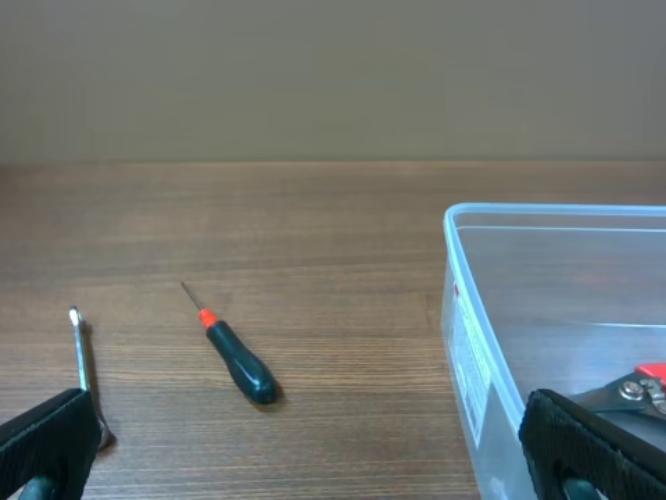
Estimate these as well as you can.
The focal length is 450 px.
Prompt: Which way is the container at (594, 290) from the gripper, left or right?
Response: right

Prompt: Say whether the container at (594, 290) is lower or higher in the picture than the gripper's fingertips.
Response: higher

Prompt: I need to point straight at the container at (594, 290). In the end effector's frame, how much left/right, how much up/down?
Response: right 20.6 cm / down 9.8 cm

